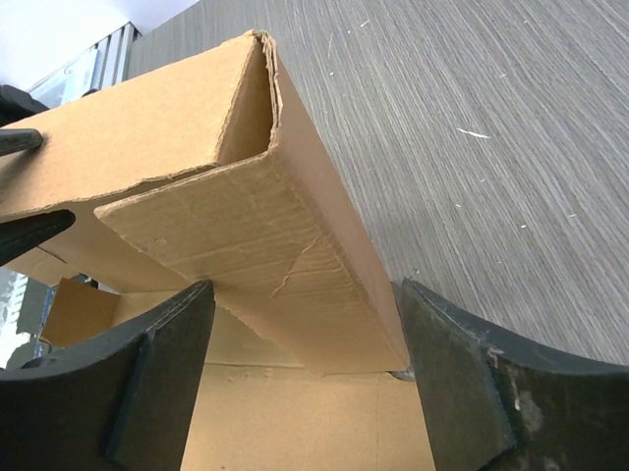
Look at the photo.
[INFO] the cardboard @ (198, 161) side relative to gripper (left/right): left
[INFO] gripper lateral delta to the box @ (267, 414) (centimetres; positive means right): -2.5
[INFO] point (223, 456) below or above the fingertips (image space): below
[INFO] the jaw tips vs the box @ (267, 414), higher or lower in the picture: higher
